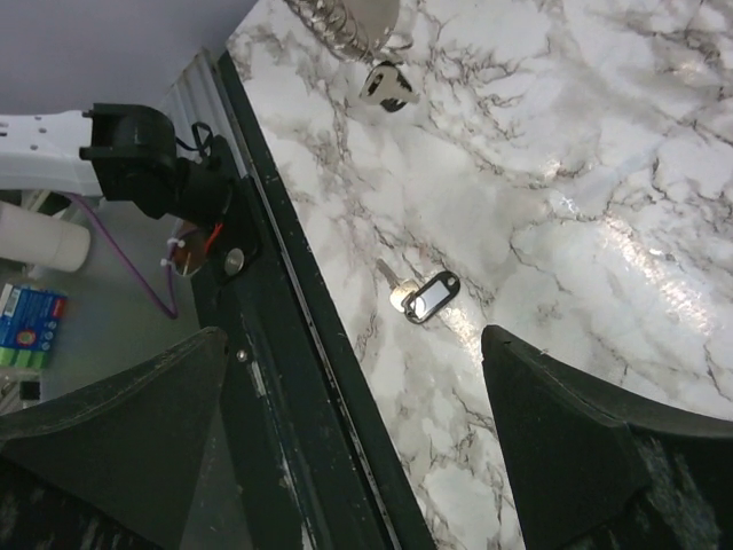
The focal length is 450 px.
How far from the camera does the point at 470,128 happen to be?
35.1 cm

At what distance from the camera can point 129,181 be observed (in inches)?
15.91

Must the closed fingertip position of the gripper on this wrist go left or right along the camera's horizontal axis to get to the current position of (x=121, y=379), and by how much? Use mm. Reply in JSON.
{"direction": "left", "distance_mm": 49}

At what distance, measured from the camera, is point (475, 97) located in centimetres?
35.5

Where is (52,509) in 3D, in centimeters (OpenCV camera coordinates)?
(-4.9, 3.6, 6.8)

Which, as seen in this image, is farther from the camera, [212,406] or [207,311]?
[207,311]

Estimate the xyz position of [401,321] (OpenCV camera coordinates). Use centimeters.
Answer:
(2.4, 3.4, 34.5)

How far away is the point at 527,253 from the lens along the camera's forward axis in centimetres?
30.0

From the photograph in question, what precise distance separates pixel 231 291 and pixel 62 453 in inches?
16.21

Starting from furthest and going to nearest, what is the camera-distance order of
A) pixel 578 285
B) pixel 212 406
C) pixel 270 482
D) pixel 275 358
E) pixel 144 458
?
pixel 275 358, pixel 270 482, pixel 578 285, pixel 212 406, pixel 144 458

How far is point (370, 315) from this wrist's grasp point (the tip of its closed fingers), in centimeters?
21.4

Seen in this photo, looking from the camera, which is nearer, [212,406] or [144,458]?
[144,458]

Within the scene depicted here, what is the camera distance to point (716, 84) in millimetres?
259

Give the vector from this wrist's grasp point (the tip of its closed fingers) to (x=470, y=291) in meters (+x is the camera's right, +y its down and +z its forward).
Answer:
(0.077, -0.010, 0.168)

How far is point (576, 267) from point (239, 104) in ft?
1.513

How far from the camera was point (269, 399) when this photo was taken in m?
0.402

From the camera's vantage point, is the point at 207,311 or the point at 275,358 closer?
the point at 275,358

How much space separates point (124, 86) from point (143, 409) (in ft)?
2.339

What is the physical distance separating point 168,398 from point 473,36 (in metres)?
0.375

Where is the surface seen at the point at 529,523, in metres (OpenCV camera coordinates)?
(0.038, 0.058, 0.106)

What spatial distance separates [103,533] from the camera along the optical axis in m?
0.081

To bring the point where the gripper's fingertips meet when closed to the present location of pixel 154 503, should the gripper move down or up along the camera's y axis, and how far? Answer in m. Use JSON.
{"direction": "down", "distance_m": 0.031}

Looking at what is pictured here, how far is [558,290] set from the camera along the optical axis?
283mm

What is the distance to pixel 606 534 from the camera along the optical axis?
0.074 m

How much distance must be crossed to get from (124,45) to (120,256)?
29.1 cm

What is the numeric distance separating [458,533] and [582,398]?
24.1 centimetres

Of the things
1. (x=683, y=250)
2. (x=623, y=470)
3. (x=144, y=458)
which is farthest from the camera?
(x=683, y=250)
